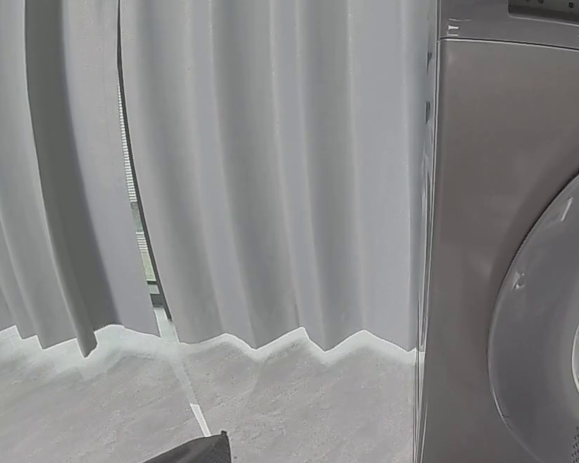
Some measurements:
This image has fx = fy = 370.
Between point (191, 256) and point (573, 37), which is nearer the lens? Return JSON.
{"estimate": "point (573, 37)"}
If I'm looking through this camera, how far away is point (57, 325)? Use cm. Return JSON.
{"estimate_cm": 104.0}
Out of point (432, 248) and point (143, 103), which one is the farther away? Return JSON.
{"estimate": "point (143, 103)"}
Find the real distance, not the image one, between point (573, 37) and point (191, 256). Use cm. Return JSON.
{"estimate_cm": 98.0}
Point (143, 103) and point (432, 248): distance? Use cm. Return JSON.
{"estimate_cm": 82.4}
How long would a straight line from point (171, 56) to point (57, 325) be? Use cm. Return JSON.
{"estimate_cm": 81.6}
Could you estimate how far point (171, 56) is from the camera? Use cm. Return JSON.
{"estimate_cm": 86.7}
